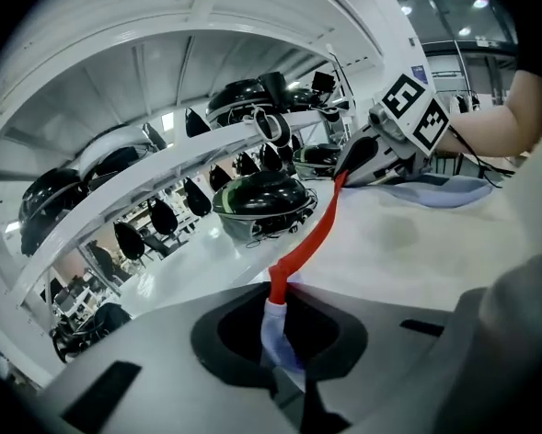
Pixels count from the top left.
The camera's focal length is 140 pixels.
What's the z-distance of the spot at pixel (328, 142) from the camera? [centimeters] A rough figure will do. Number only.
442
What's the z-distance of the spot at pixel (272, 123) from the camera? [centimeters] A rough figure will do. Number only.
38
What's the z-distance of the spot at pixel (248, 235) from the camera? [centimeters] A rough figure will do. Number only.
56
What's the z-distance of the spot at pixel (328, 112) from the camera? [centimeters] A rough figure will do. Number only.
54
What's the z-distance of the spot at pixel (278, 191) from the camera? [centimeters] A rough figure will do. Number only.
55
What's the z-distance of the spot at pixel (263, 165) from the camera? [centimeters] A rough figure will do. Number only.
117
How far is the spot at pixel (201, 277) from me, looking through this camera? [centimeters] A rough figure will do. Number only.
52
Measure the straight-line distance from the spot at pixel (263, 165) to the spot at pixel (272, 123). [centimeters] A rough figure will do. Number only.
80
